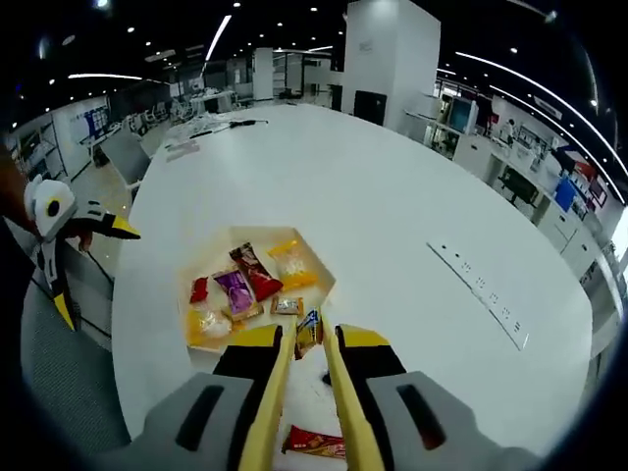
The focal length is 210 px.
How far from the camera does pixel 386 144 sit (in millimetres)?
763

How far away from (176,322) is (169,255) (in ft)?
0.45

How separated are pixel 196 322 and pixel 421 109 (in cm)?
280.1

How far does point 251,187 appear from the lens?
0.47 m

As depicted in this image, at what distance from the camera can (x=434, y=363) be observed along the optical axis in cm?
19.4

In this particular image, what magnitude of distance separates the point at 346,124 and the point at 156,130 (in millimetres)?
6247

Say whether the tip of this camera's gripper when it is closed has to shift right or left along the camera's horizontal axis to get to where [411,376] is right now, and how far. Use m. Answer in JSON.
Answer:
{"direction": "right", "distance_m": 0.023}

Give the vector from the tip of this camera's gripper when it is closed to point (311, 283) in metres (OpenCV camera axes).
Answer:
(-0.011, 0.008, 0.146)

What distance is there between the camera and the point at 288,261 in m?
0.28

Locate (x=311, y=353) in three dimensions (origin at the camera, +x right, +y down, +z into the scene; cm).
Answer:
(0.1, 13.7, 21.4)

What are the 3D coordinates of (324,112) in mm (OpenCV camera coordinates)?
(90, -847, 1233)

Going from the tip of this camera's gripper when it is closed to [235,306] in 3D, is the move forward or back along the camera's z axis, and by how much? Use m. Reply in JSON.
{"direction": "forward", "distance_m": 0.100}

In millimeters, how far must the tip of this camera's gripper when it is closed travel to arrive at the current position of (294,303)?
129

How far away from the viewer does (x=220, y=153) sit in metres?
0.64

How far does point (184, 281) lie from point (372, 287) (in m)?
0.27

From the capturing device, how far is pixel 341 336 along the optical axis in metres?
0.09

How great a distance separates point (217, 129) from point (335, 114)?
753 mm

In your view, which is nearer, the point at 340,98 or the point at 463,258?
the point at 463,258

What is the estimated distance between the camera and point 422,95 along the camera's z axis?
1.79 metres

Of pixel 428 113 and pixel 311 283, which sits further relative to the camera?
pixel 428 113

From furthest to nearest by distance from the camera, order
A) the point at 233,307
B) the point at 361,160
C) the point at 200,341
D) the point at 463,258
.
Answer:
the point at 361,160, the point at 463,258, the point at 233,307, the point at 200,341

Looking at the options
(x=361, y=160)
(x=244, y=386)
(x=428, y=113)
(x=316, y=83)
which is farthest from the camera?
(x=316, y=83)

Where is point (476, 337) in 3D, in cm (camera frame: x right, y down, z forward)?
(25.0, 15.3, 21.0)

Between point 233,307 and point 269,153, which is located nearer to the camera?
point 233,307

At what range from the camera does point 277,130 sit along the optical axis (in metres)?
0.83

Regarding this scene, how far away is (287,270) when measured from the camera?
10.71 inches

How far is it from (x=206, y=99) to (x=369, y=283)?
5.67 m
